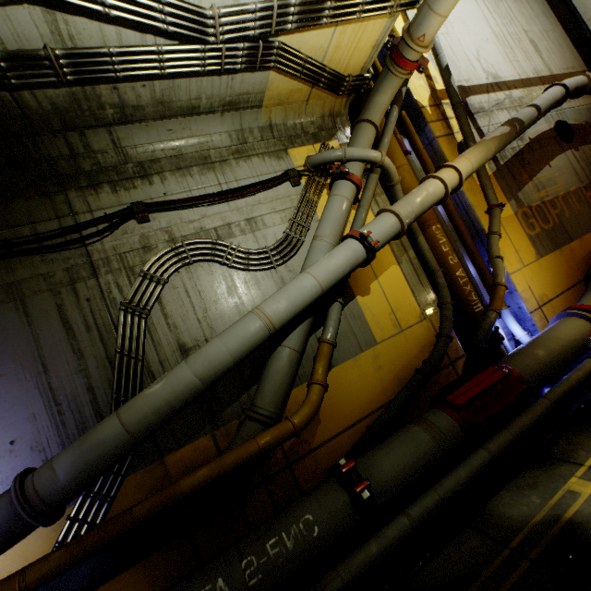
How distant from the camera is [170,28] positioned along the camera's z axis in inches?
148

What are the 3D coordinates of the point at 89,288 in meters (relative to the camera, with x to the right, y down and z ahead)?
(-3.20, -0.11, 4.59)

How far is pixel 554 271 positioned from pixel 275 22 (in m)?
8.78

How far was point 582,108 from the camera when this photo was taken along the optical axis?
10531mm

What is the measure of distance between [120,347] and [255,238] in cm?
289

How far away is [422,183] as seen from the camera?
5812 mm

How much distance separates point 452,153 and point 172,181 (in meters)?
7.12

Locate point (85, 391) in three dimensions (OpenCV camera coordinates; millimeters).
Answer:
(-3027, 1377, 4258)

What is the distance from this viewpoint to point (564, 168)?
9.28 meters

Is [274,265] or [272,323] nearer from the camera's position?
[272,323]

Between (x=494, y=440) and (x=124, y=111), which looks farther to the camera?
(x=124, y=111)

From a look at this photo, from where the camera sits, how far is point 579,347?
565 centimetres

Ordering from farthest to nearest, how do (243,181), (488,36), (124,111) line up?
(488,36) > (243,181) > (124,111)

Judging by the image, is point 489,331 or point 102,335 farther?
point 489,331

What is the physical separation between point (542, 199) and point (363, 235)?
7458 mm

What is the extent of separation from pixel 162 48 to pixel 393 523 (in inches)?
266

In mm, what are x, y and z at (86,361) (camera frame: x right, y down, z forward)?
(-3077, 971, 4348)

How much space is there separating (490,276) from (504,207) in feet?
7.28

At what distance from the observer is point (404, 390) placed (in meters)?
5.49

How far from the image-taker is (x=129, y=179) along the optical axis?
17.0 ft

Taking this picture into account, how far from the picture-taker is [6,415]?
3.94 metres

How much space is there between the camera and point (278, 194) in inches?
236

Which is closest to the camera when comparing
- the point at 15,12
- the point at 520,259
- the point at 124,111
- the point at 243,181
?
the point at 15,12
